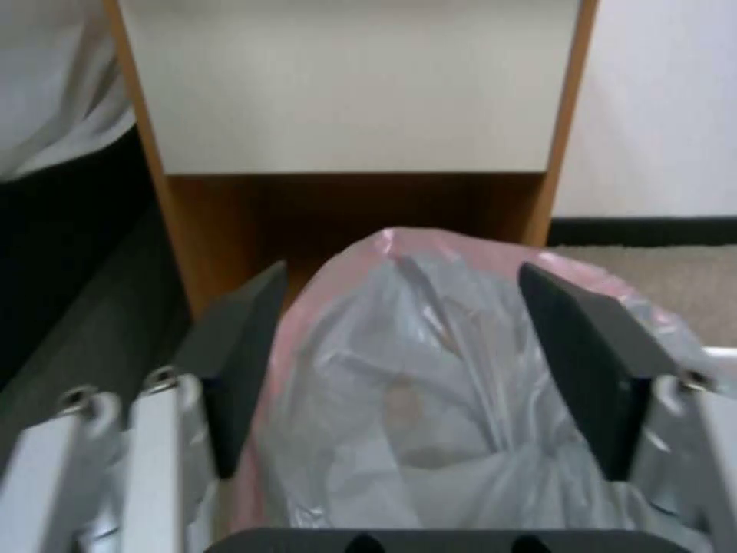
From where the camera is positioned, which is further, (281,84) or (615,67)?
(615,67)

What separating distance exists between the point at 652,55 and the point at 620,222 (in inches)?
8.92

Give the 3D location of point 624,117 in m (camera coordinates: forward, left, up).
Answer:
(0.630, -0.438, 0.200)

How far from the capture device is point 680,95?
607 millimetres

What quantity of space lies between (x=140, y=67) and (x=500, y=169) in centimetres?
32.5

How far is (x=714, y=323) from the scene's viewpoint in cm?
60.6

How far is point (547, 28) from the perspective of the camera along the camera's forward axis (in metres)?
0.289

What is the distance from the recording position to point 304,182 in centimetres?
71.0

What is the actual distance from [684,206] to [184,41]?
33.12 inches

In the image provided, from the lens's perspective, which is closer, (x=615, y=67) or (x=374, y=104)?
(x=374, y=104)

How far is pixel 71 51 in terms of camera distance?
1.101ft

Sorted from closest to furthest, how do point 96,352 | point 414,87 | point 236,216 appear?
1. point 414,87
2. point 96,352
3. point 236,216

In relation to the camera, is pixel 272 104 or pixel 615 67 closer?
pixel 272 104

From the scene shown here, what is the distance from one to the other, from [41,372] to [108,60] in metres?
0.247

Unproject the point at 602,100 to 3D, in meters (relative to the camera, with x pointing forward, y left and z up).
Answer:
(0.620, -0.393, 0.218)

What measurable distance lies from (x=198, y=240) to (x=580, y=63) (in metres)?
0.406

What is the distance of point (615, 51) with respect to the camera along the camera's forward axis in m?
0.587

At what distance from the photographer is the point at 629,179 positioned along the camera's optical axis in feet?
2.219

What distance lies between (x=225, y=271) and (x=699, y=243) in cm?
86.5

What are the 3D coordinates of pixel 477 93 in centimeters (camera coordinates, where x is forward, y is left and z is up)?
(31.4, -9.2, 11.4)

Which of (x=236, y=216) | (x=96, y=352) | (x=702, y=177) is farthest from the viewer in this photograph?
(x=702, y=177)

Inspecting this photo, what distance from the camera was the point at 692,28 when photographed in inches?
22.23

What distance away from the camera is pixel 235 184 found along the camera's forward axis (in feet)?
1.784
